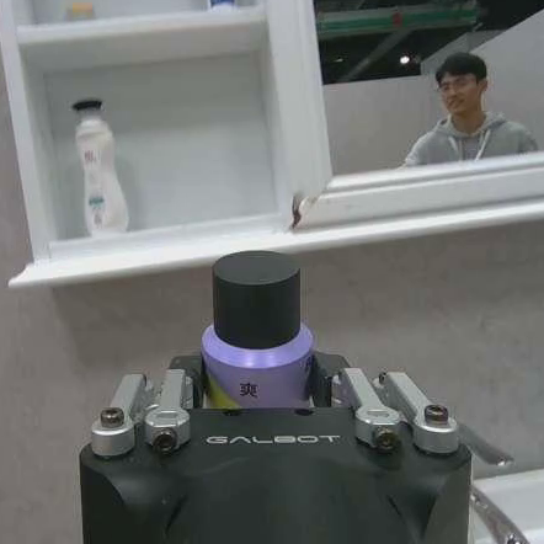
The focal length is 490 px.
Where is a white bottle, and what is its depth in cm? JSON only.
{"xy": [105, 208], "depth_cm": 47.3}
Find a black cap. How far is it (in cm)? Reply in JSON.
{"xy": [91, 106], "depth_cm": 46.3}
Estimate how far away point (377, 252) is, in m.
0.55
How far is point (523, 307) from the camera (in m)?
0.58
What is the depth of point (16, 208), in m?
0.52
